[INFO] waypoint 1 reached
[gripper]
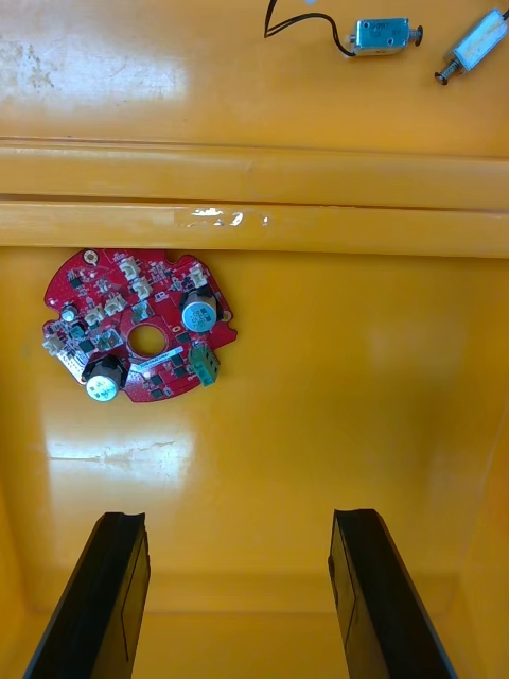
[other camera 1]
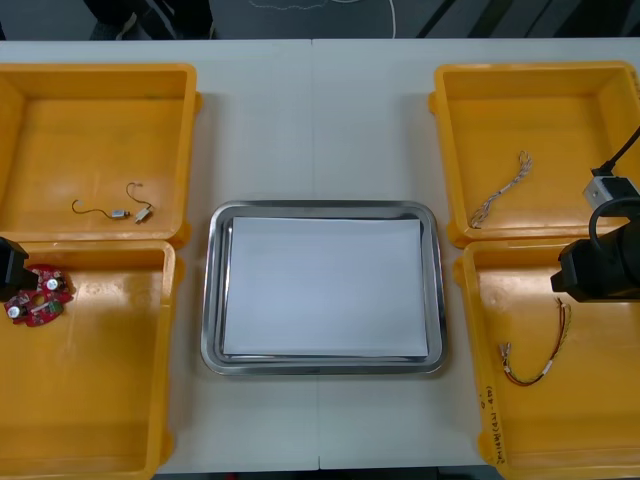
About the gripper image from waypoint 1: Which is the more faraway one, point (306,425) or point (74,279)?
Point (306,425)
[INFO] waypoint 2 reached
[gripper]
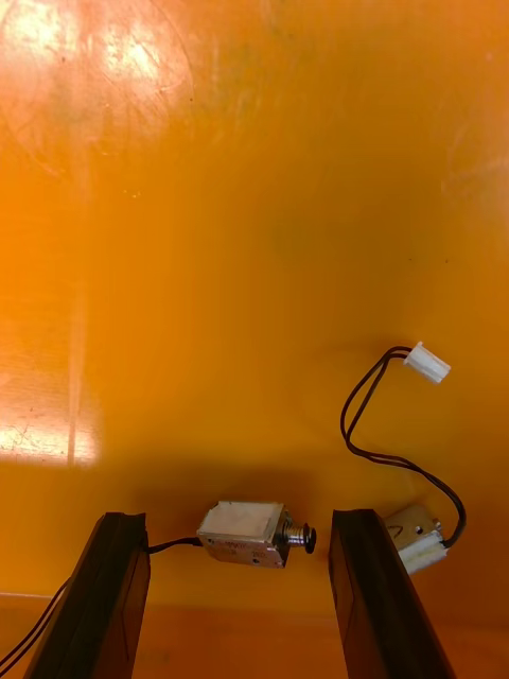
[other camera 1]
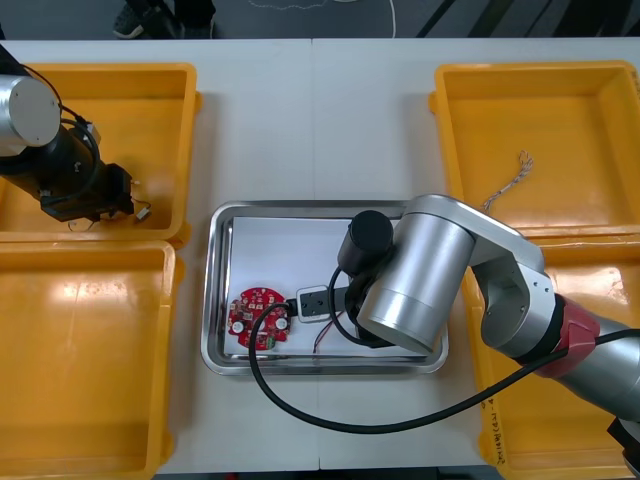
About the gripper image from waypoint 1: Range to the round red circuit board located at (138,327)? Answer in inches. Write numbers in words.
Eight inches
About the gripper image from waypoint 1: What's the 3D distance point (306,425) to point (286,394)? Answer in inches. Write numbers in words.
One inch
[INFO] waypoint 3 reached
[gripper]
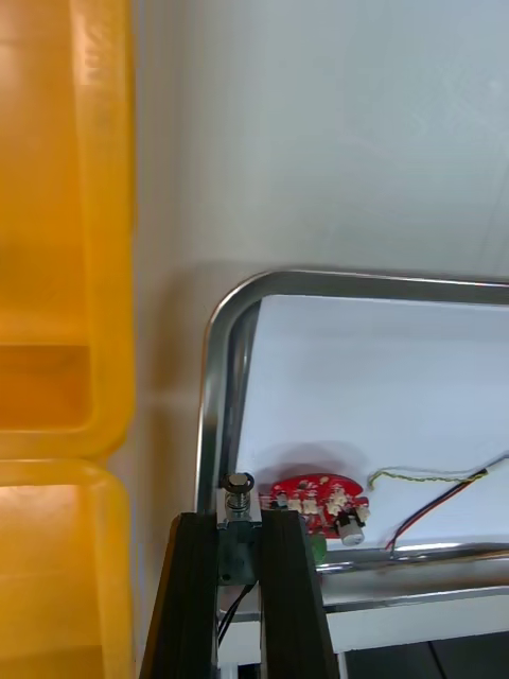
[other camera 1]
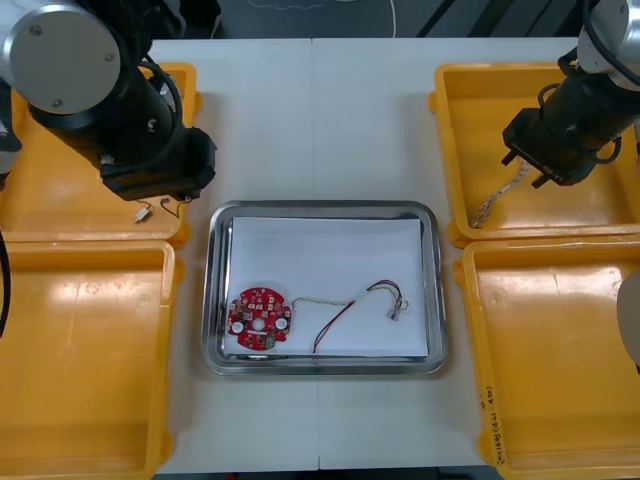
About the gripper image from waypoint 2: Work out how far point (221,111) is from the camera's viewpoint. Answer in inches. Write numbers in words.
Three inches
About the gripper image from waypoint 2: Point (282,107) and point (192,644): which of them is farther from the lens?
Point (192,644)
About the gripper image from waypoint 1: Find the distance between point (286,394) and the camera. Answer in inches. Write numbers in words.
Nine inches
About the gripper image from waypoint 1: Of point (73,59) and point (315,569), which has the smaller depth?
Point (73,59)
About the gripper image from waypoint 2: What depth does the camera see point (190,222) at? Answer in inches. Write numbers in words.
Three inches
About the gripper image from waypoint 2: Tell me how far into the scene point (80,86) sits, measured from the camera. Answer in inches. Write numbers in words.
Three inches
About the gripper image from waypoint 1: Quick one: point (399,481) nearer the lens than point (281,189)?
Nope
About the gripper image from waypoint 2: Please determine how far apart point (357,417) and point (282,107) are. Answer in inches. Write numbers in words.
Three inches
